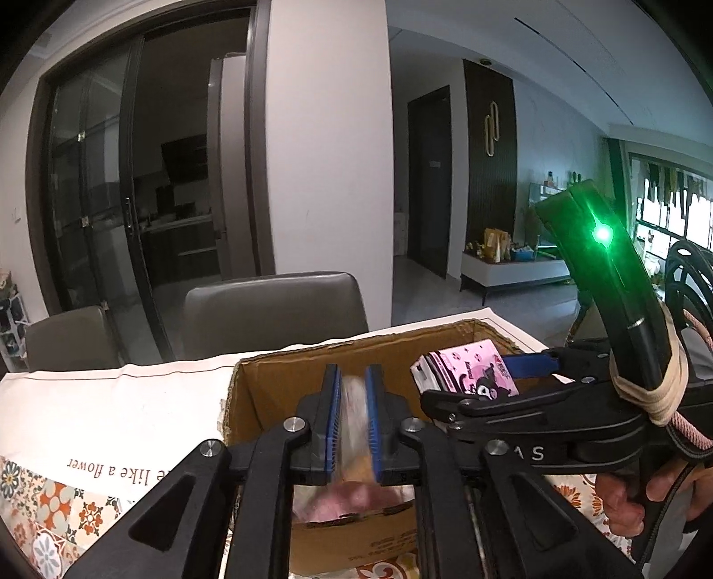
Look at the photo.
far object the point at (401, 408) vs the point at (500, 302):
the point at (500, 302)
the point at (246, 302)/the point at (132, 248) farther from lens:
the point at (132, 248)
3D dist the point at (481, 289) to the point at (401, 408):
248.4 centimetres
distance camera to the point at (203, 313):
47.2 centimetres
nearer the camera, the point at (351, 191) or the point at (481, 289):
the point at (351, 191)
